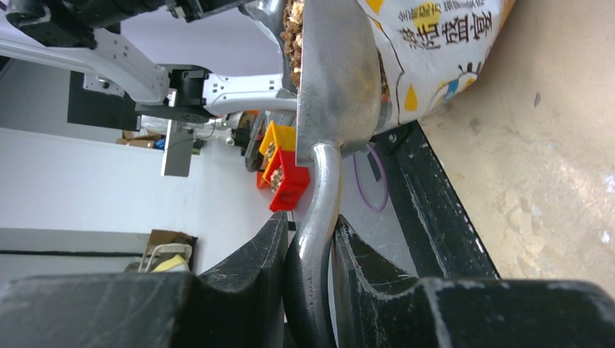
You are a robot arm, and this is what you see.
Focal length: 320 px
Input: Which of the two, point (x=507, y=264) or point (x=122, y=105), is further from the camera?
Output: Point (x=122, y=105).
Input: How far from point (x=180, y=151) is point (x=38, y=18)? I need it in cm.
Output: 100.3 cm.
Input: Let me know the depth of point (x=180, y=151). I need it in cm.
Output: 128.7 cm.
